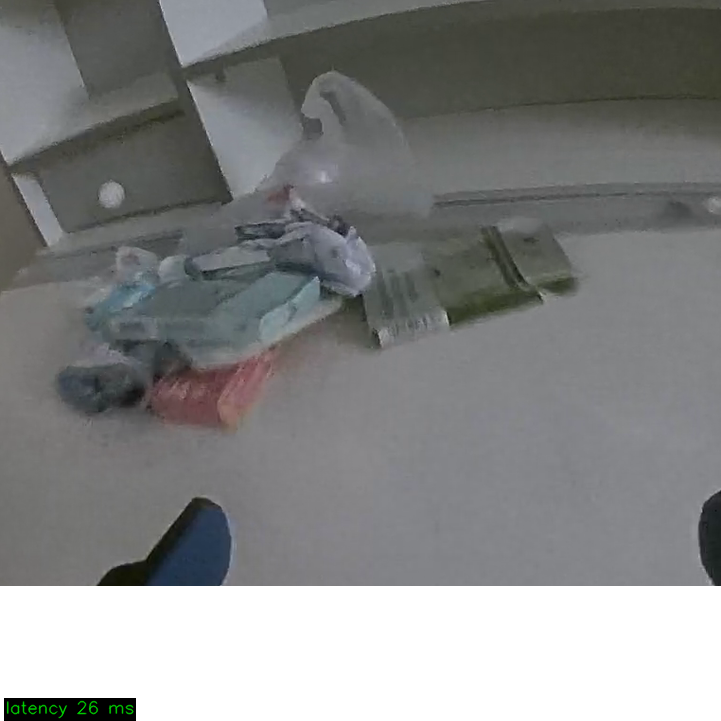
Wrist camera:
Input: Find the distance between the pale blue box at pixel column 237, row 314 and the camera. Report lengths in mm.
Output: 261 mm
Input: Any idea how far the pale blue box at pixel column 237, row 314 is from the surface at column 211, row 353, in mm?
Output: 22 mm
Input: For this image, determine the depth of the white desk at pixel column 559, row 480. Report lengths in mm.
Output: 182 mm
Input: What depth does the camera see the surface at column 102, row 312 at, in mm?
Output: 301 mm
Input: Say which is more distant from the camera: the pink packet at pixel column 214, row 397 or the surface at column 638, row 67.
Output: the surface at column 638, row 67
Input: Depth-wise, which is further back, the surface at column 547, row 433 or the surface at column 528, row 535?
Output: the surface at column 547, row 433
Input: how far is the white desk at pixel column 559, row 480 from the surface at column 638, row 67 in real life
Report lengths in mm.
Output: 377 mm
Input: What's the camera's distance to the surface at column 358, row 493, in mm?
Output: 205 mm
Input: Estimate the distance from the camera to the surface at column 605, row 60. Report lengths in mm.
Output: 419 mm
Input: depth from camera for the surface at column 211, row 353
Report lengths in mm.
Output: 250 mm
